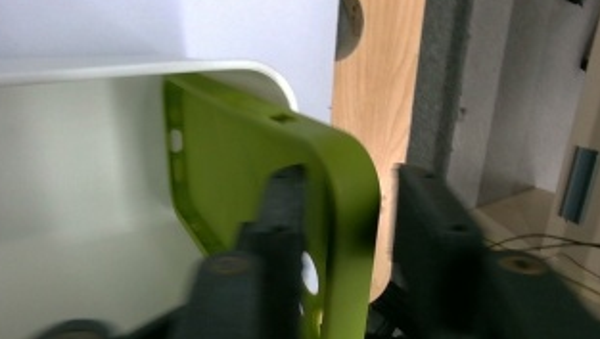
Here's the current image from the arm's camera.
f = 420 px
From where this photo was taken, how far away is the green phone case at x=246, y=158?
5.8 in

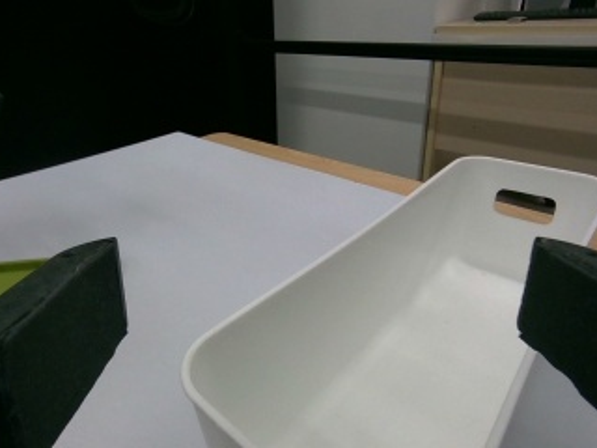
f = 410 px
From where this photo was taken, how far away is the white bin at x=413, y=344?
10.6 in

